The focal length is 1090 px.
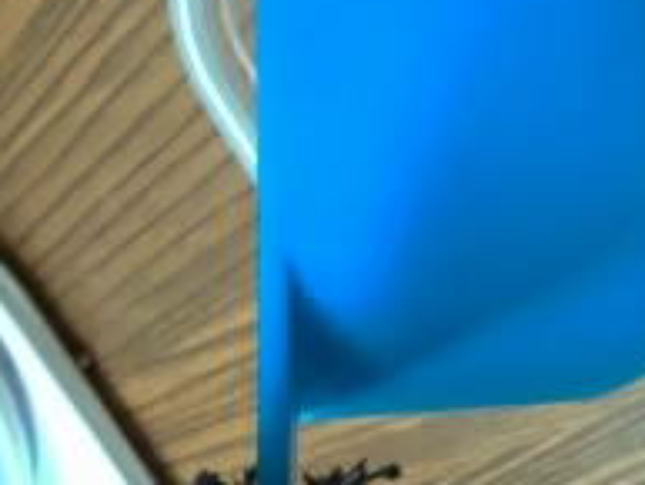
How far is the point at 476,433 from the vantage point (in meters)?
0.319

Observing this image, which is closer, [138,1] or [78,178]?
[138,1]

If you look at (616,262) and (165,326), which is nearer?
(616,262)

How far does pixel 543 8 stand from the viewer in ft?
0.301

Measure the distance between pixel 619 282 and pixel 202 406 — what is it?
0.274m

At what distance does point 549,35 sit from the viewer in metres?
0.092

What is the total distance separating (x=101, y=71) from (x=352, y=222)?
24.4cm

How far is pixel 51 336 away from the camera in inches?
14.16

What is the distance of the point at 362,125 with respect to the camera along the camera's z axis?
3.52 inches

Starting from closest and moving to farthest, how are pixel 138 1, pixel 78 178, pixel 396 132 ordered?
pixel 396 132
pixel 138 1
pixel 78 178

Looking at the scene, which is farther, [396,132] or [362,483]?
[362,483]

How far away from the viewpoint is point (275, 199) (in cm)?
8.9

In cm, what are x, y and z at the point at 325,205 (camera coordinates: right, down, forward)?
(0.0, -0.3, 9.0)

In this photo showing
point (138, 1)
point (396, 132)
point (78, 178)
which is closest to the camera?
point (396, 132)

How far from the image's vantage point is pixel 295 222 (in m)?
0.089

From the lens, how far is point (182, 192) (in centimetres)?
32.6

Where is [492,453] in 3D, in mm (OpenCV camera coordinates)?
(49, 60, 320)

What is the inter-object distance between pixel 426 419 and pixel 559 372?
22.5 centimetres

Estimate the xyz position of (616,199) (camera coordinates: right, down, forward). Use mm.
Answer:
(26, -4, 96)

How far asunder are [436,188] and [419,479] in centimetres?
25.6

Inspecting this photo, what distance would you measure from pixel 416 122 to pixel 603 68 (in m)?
0.018

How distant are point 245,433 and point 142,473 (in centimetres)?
4.1

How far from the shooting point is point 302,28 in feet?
0.290
